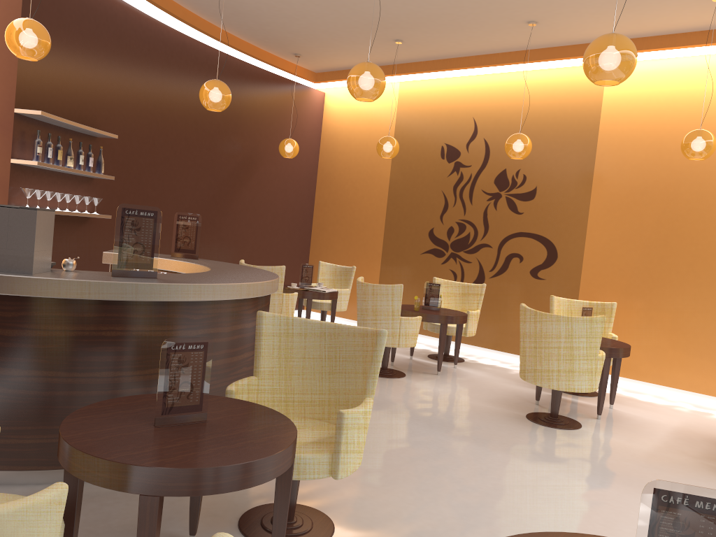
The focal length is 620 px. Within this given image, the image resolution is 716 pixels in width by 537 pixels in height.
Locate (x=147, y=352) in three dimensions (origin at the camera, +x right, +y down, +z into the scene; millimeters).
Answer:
(-1165, 467, 3438)

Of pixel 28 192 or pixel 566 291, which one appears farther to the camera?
pixel 566 291

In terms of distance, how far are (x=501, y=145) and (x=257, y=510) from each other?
652cm

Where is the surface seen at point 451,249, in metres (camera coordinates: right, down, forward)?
(1.34, -0.27, 8.90)

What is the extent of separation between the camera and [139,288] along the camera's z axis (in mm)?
3319

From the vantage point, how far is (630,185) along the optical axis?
742 centimetres

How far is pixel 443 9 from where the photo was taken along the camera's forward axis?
22.1 feet

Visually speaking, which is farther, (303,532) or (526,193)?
(526,193)

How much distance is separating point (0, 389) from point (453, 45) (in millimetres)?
6616

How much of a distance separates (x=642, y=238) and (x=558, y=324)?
2886mm

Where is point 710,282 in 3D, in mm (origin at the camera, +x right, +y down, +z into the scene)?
(3912, 159, 6877)

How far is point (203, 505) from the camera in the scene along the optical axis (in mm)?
3211

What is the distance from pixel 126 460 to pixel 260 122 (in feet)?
26.0

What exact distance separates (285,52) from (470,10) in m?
3.25

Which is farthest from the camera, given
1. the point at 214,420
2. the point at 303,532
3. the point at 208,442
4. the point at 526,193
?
the point at 526,193

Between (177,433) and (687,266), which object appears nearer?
(177,433)

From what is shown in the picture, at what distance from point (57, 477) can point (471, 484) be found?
2.38 metres

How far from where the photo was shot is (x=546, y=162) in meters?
8.06

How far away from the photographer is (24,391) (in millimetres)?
3166

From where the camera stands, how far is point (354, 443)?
2875mm

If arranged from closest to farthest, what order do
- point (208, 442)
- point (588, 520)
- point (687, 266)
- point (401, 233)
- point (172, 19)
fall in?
point (208, 442) → point (588, 520) → point (687, 266) → point (172, 19) → point (401, 233)

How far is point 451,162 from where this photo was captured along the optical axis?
894 cm

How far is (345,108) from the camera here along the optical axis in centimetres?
1017
